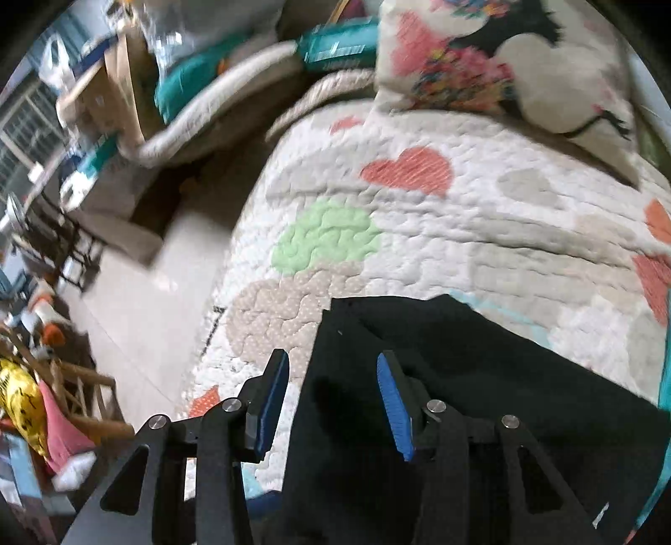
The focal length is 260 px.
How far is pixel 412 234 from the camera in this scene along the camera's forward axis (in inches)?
8.31

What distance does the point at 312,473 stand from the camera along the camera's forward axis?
0.476ft

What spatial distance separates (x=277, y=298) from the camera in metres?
0.226

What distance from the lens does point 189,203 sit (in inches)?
38.40

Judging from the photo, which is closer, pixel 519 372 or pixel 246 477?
pixel 519 372

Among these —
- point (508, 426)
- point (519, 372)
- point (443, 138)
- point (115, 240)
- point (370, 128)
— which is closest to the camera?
point (508, 426)

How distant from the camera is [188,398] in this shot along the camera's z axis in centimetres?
23.6

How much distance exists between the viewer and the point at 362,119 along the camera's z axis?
28.4cm

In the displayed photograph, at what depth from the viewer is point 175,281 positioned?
81.5 cm

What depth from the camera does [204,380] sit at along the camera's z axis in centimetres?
23.0

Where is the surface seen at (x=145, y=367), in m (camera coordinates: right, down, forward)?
(-0.666, 0.280, 0.716)

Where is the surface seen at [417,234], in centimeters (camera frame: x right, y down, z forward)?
(7.3, -4.7, 21.0)

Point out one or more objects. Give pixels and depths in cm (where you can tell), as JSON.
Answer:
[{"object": "pants", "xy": [482, 398], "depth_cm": 13.8}, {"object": "printed pillow", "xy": [503, 66]}, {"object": "floor", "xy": [139, 293], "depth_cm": 86.9}, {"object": "quilt", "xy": [440, 234], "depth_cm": 20.3}]

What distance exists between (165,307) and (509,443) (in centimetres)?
98.2

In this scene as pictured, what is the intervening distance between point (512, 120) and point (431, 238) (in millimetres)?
197

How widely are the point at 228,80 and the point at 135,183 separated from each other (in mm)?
784

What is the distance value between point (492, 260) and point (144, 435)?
23.9 cm

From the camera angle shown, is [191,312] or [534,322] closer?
[534,322]
